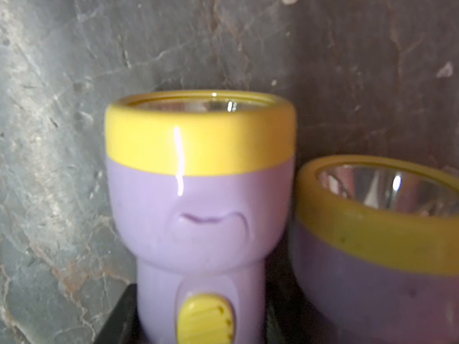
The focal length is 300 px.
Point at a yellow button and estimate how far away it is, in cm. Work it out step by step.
Pixel: (204, 323)
Edges: (177, 332), (234, 328)
Size in pixels = sqrt((234 - 177)^2 + (332 - 328)^2) = 57 px
Physical size ≈ 1.3 cm
Depth = focal length * physical size / size in pixels = 300 * 1.3 / 57 = 6.8 cm
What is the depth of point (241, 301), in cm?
7.0
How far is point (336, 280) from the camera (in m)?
0.07
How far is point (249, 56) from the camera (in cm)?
9.8
